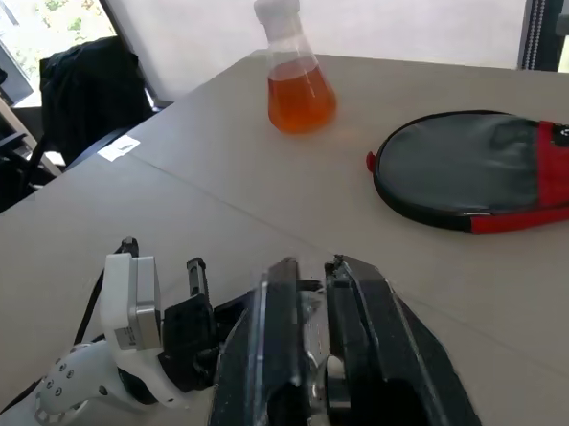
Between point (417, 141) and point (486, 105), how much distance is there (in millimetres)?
118

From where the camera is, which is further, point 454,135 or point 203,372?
point 454,135

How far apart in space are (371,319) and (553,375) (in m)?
0.25

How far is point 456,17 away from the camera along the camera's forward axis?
2.332 feet

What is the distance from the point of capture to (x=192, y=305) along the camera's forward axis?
233 mm

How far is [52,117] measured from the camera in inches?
46.53

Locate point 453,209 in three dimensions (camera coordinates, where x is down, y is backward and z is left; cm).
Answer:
(-0.3, -34.7, -15.4)

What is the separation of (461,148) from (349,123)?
162mm

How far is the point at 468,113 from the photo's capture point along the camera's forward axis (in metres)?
0.43

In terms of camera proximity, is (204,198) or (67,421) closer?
(67,421)

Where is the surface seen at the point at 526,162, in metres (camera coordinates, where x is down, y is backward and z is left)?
(-0.049, -0.365, -0.232)

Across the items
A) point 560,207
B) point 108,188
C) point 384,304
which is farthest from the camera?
point 108,188

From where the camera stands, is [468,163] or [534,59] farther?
[534,59]

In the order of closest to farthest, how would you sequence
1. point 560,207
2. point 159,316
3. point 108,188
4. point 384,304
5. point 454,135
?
point 384,304 → point 159,316 → point 560,207 → point 454,135 → point 108,188

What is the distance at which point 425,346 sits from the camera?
66 mm

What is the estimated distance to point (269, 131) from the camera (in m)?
0.56

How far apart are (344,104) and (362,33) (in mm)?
399

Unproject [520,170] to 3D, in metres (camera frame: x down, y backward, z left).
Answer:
(-0.040, -0.360, -0.224)

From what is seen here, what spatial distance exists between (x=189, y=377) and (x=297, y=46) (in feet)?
1.32

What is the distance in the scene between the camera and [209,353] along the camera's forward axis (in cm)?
21.9

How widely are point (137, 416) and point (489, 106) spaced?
49.4 centimetres

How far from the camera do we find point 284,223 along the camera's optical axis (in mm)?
412

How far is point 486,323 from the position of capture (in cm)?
28.1
